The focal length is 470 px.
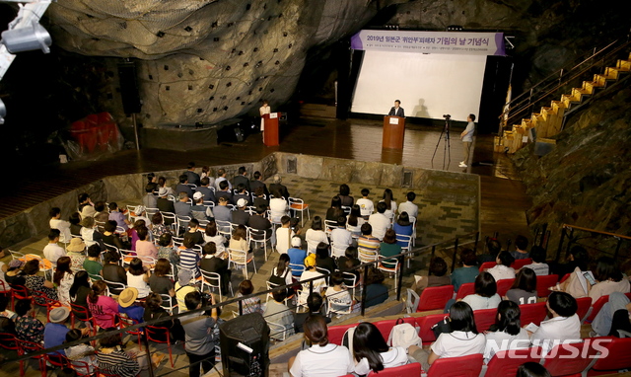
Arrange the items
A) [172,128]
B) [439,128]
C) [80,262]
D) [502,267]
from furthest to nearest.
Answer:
[439,128] > [172,128] > [80,262] > [502,267]

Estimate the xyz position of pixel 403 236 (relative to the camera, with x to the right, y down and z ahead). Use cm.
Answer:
(134, 72, 707)

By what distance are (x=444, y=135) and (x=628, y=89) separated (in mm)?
4729

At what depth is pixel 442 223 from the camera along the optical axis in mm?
9133

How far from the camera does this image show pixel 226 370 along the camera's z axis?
11.2ft

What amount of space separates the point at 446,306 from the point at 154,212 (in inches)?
216

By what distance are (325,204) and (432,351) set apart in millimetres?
6628

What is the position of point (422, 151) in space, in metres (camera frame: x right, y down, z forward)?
(2.79, -0.97, 12.21)

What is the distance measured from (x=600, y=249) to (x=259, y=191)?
5.30 m

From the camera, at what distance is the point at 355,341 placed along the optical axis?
3279mm

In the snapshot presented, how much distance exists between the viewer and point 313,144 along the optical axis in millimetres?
12734

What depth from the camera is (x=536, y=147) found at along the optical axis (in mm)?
10586

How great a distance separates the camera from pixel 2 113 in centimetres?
275

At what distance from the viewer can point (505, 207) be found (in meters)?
8.91

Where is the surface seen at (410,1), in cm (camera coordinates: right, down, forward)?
(304, -597, 1494)

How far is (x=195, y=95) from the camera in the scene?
11.6m

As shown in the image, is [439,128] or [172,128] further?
[439,128]

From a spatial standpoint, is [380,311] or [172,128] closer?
[380,311]

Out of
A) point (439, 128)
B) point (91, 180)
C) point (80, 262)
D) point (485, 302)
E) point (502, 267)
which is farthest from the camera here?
point (439, 128)

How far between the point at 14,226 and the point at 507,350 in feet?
27.4

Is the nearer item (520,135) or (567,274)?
(567,274)

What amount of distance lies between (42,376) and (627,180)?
8221mm

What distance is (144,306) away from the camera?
5199 mm
